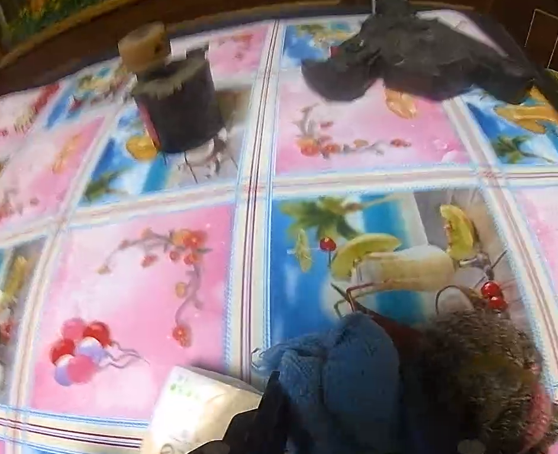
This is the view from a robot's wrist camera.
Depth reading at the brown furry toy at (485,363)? 9.6 centimeters
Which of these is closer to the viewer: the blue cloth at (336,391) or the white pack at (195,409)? the blue cloth
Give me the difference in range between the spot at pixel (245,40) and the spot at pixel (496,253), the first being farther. 20.8 centimeters
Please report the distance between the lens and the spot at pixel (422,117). 24.8 centimeters
